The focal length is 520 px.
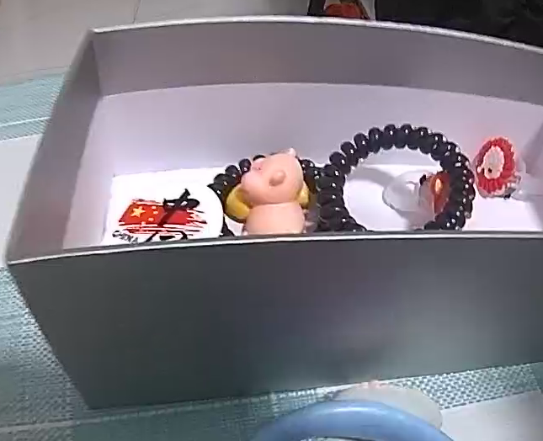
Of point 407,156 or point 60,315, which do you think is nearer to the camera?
point 60,315

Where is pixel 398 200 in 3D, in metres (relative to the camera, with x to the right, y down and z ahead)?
(0.047, -0.008, 0.192)

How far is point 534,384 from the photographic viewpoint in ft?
0.468

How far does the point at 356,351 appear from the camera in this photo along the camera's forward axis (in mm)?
126

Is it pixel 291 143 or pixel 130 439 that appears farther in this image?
pixel 291 143

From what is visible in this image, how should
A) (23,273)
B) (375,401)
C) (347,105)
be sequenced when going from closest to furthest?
(23,273) < (375,401) < (347,105)

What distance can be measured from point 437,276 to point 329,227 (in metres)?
0.065

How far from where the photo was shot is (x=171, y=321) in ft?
0.352

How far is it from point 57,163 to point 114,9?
4.394 feet

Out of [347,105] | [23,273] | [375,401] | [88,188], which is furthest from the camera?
[347,105]

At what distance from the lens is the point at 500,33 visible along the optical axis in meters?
0.417

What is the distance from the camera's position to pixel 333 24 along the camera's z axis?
0.537 feet

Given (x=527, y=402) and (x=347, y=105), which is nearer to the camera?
(x=527, y=402)

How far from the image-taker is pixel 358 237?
0.312 ft

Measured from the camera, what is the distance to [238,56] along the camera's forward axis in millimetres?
169

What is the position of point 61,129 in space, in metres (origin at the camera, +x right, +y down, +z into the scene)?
(-0.055, -0.026, 0.128)

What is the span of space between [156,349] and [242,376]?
0.087 ft

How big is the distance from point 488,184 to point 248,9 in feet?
4.022

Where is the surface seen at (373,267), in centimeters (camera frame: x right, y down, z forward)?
(2.0, 0.9, 10.2)

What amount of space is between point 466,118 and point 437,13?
31.4cm

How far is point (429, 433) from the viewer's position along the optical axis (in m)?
0.112

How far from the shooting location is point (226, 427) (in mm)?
131

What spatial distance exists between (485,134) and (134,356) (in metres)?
0.159
